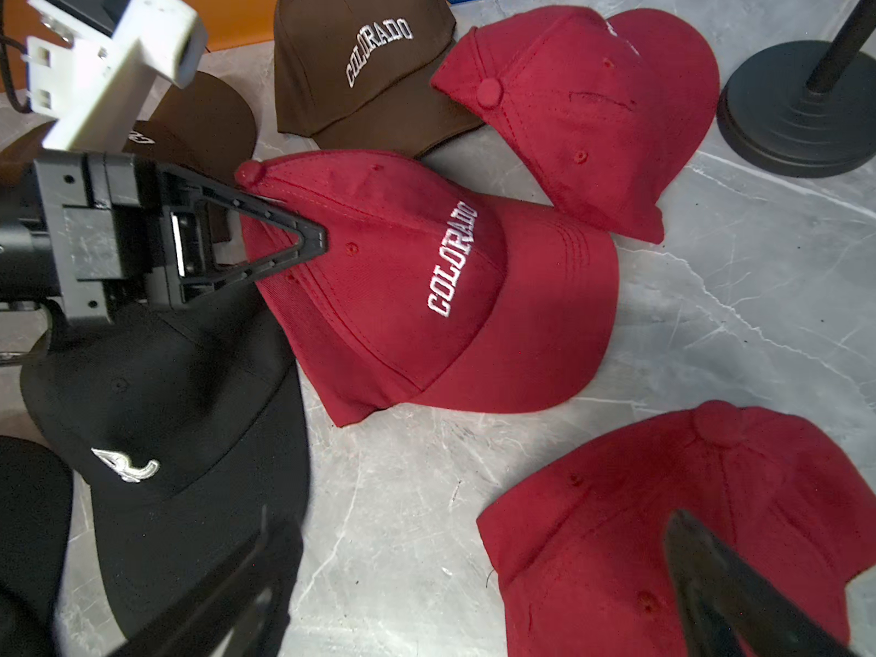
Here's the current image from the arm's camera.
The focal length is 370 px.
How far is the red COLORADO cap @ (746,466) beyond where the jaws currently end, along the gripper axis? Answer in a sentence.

Projected onto the approach axis, the distance from the fingertips to the red COLORADO cap @ (746,466) comes to 0.03 m.

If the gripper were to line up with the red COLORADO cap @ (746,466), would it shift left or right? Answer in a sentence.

To grasp the red COLORADO cap @ (746,466), the jaws have to slide right.

